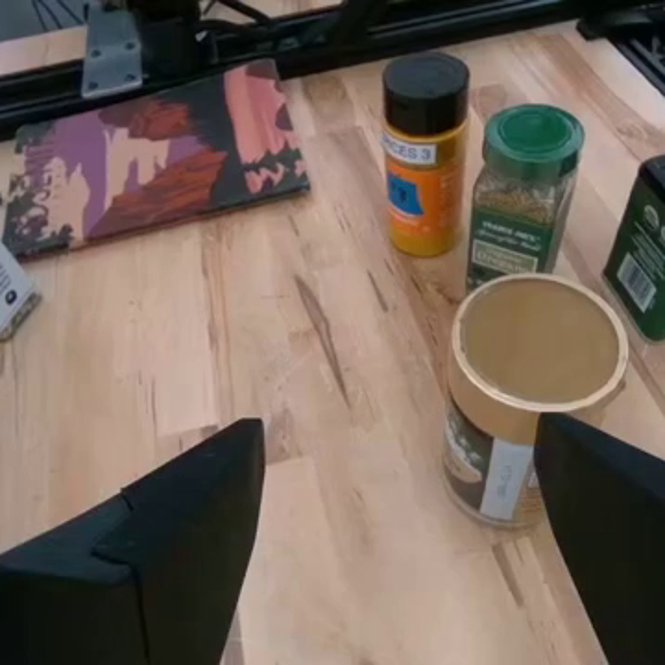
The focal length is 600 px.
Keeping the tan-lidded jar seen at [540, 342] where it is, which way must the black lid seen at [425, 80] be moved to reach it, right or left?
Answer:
right
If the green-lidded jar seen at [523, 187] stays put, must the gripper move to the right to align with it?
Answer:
Yes.
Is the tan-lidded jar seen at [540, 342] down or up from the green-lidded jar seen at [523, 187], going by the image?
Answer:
down
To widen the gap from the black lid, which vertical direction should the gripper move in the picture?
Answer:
down
